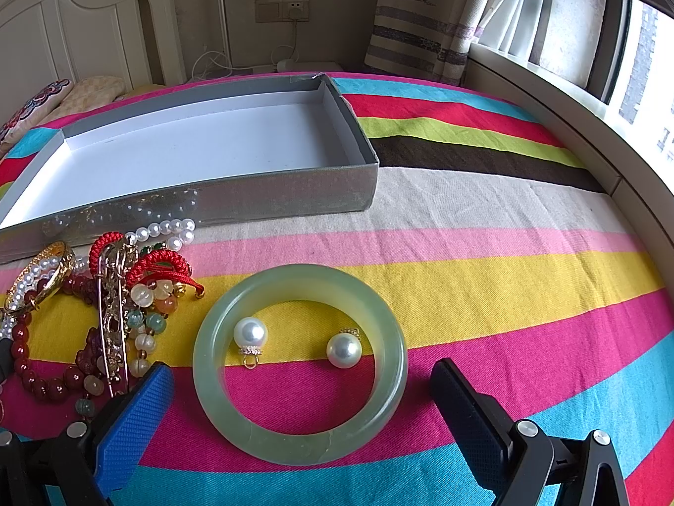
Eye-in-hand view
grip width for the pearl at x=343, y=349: 1.3 centimetres
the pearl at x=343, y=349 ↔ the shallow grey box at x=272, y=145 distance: 16.4 centimetres
